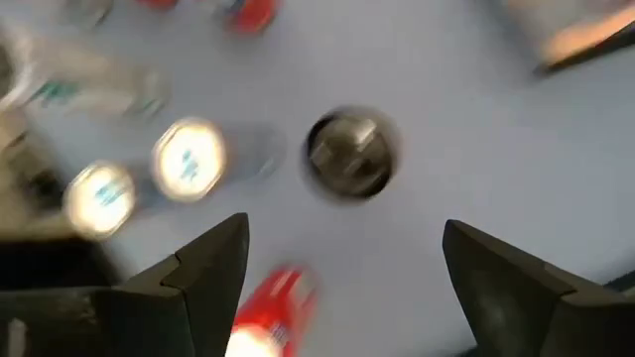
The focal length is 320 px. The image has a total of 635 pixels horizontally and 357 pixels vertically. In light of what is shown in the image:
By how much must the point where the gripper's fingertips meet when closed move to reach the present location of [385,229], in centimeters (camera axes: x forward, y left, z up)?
(23.7, -5.9, -3.4)

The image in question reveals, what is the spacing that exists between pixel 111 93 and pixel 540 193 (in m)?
0.427

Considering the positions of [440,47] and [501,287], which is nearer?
[501,287]

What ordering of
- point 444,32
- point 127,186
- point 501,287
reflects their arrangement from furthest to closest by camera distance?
1. point 444,32
2. point 127,186
3. point 501,287

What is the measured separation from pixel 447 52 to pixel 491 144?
0.097 metres

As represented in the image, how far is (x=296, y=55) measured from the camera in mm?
334

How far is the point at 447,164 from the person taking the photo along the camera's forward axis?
0.320m

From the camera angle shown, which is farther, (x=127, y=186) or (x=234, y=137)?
(x=234, y=137)

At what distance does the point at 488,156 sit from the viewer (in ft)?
1.017

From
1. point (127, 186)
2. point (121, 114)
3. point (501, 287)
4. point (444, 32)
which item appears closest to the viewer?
point (501, 287)

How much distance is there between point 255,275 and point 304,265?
0.065m

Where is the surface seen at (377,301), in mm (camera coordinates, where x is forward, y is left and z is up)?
(364, -64, -138)

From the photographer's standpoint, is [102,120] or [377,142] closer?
[377,142]

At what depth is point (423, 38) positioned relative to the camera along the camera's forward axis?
0.997ft

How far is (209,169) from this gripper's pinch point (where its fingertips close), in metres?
0.151

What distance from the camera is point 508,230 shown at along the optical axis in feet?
1.044

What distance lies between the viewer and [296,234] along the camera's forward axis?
0.371 m

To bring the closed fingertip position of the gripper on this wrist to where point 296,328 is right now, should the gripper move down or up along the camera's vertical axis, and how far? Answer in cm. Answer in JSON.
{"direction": "down", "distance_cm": 11.4}

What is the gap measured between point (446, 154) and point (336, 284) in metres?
0.188

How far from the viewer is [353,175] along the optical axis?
0.338 meters

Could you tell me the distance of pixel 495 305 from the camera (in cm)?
8.0

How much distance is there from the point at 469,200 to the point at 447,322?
5.46 inches

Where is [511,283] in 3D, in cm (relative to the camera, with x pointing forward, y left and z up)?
(7.4, -4.4, -2.4)

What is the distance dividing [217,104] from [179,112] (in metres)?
0.052

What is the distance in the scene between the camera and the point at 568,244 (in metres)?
0.308

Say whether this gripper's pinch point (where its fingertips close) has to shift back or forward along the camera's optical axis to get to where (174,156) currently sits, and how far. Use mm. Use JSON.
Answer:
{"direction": "forward", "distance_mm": 125}

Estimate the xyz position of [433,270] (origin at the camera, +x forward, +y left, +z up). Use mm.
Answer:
(343, -120, -96)
